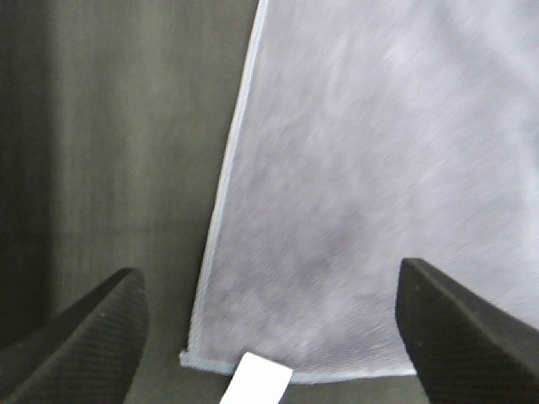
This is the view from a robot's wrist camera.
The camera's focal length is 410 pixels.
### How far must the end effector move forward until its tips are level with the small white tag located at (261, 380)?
7cm from the fingertips.

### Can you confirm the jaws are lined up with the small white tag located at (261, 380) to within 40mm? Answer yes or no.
No

